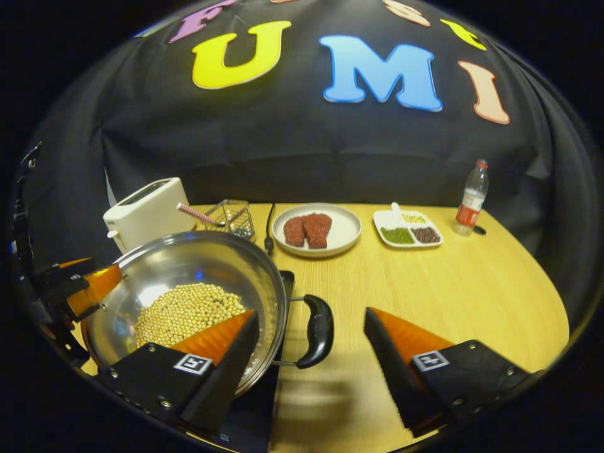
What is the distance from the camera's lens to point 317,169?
0.547m

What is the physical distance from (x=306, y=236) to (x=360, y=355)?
284 mm

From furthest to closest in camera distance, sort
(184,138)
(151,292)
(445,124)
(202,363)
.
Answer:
(184,138) → (445,124) → (151,292) → (202,363)

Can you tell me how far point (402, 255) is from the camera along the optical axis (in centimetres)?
36.6

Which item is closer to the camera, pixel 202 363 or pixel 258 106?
pixel 202 363

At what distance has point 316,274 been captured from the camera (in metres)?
0.347

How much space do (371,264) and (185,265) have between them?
1.070ft

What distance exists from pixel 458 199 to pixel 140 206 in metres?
0.860

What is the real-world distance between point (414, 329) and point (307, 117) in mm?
547

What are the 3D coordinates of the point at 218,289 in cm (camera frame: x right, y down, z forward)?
(-11.9, 10.1, 25.7)

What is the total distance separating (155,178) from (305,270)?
2.292 ft

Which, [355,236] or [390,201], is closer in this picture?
[355,236]

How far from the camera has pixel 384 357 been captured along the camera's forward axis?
0.083 metres

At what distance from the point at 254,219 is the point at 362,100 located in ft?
1.529

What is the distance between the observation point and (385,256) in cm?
37.1

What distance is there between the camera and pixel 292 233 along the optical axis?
42.2 cm

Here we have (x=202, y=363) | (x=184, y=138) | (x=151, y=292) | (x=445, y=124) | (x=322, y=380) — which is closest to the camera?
(x=202, y=363)

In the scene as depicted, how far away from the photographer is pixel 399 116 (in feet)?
1.360

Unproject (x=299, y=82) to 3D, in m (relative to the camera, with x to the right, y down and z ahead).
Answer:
(-0.012, -0.430, 0.403)

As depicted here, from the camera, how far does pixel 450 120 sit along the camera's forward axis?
37.4cm

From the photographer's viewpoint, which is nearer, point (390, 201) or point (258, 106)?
point (258, 106)

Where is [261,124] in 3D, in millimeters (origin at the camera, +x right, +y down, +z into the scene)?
(-115, -322, 490)

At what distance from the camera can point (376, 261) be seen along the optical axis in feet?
1.189
